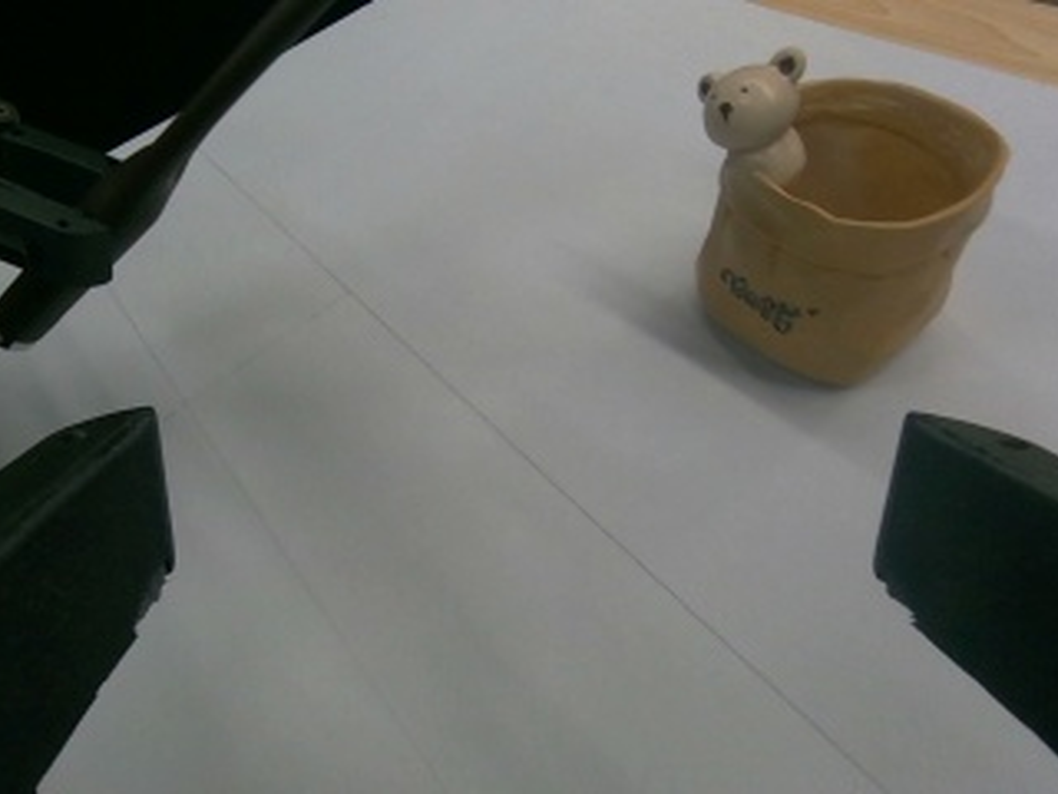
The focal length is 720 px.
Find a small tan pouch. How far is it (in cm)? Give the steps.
Location: (828, 256)
Edges: (752, 176), (950, 275)
Apparent span = sqrt((950 - 752)^2 + (275 - 176)^2) = 221 px
Real span ≈ 6.9 cm
Depth = focal length * real span / apparent span = 720 * 6.9 / 221 = 22.5 cm
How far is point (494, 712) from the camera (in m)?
0.22
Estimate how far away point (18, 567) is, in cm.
6.1
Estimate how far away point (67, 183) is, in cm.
21.1
